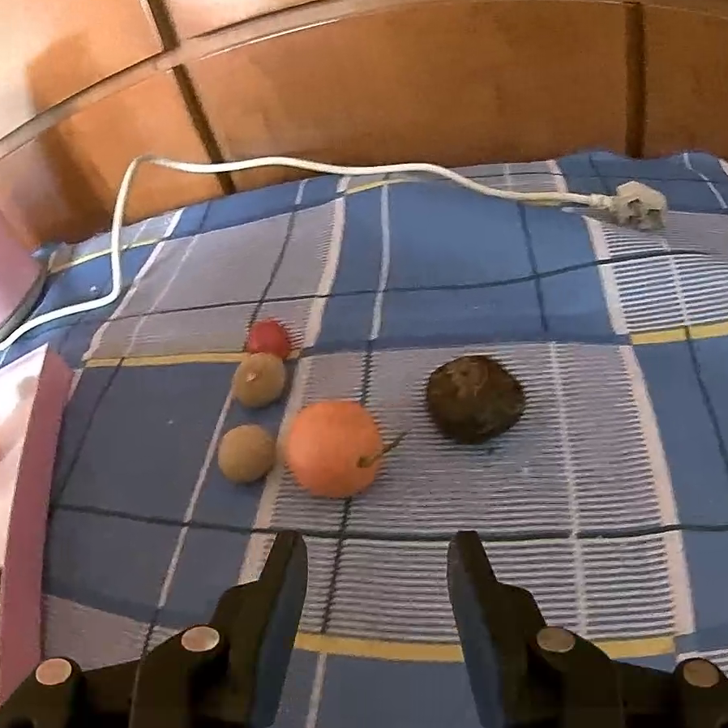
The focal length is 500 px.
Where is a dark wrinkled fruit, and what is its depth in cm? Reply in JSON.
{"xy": [474, 396], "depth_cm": 20.6}
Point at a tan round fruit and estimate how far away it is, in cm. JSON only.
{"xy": [245, 454], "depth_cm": 21.6}
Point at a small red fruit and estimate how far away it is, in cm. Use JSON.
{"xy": [267, 337], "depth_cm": 26.2}
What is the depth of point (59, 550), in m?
0.22
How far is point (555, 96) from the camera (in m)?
0.33
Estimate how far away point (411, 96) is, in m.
0.35
